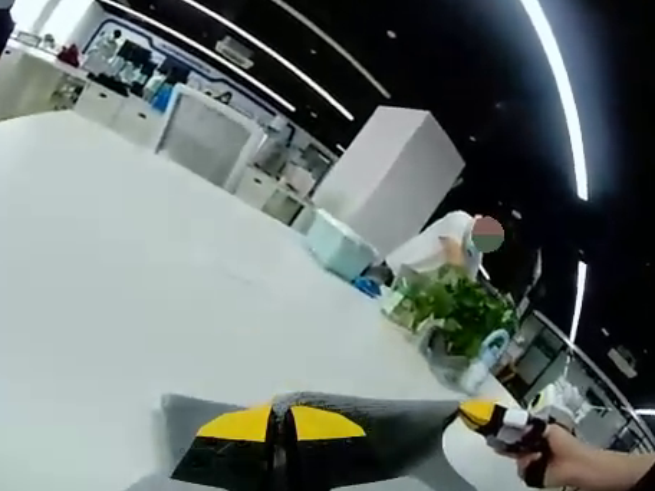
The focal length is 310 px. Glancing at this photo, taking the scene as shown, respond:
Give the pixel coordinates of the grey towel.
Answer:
(387, 418)

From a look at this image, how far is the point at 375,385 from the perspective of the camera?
42.6cm

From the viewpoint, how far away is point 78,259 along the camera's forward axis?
21.9cm

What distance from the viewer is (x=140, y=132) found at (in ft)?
6.607

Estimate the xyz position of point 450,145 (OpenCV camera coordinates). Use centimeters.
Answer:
(166.7, -134.5, 370.4)

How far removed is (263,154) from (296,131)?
2842 mm

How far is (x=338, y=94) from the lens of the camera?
4.808 metres

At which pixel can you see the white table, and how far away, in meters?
[62, 293], 0.173 meters

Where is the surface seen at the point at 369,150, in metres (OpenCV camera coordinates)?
(0.583, -1.275, 3.915)

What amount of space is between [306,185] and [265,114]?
3206mm

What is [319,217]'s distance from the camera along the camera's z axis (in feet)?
3.437

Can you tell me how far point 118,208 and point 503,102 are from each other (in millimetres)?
3243

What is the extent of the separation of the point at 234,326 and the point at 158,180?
0.460 m

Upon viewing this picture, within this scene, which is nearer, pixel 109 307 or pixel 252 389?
pixel 109 307

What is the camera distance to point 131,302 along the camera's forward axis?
0.761 feet

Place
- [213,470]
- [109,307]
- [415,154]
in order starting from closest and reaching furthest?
[213,470]
[109,307]
[415,154]

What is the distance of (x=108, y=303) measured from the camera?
20.8cm

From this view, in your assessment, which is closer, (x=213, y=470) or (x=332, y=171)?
(x=213, y=470)

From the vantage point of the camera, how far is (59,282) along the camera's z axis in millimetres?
178
